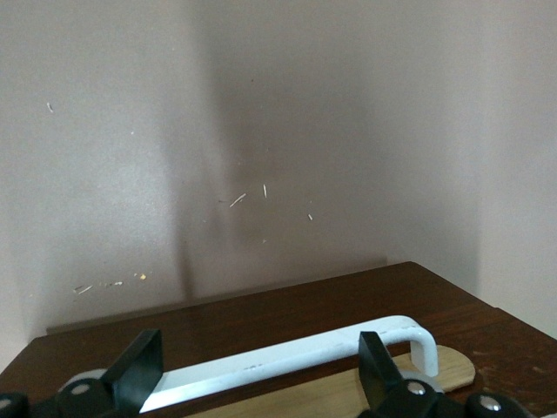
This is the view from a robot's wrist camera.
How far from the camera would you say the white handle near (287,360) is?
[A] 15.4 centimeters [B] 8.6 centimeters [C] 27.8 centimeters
A
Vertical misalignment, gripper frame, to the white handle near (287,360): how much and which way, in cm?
0.4 centimeters down
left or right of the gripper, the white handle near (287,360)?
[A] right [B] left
A
